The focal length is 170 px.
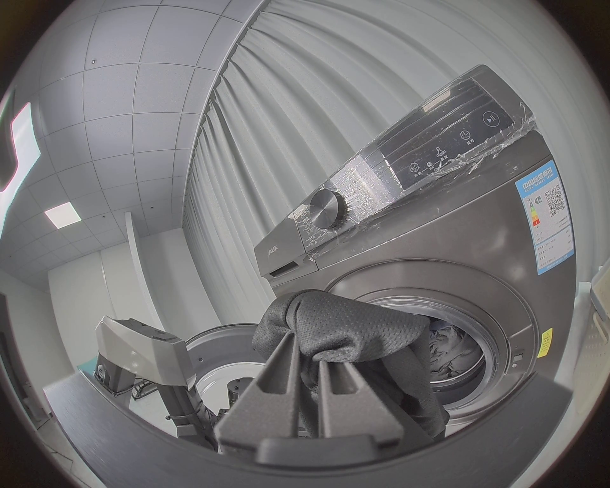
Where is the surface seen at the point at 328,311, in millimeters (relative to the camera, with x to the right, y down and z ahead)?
(11, 33, 75)

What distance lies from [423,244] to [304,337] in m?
0.18

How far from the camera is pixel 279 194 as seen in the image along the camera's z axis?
106.4 centimetres

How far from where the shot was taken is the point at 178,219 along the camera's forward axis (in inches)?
137.21

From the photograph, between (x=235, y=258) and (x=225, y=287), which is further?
(x=225, y=287)

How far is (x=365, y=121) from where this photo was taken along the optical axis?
1.958 feet

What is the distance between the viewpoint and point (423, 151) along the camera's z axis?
0.473ft

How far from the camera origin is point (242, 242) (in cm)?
151.8

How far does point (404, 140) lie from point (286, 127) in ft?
3.28

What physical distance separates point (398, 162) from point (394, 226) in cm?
7.8

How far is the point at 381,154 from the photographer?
18.1 cm

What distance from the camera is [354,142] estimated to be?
713 mm

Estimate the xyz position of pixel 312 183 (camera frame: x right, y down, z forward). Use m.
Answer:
(0.038, -0.324, 0.876)

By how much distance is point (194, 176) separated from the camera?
2.29m

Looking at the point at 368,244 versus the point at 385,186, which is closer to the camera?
the point at 385,186

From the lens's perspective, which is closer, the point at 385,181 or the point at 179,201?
the point at 385,181

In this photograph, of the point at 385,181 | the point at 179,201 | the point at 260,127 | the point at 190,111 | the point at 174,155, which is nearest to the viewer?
the point at 385,181

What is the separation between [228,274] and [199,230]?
4.016 ft

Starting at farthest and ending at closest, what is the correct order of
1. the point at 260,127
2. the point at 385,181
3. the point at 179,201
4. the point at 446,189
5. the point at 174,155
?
the point at 179,201 > the point at 174,155 > the point at 260,127 > the point at 385,181 > the point at 446,189

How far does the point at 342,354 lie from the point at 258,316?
6.357 ft

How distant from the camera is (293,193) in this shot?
100.2cm

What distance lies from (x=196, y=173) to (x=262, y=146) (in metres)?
1.82

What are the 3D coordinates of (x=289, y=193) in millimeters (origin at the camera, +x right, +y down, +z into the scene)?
(-100, -314, 1013)
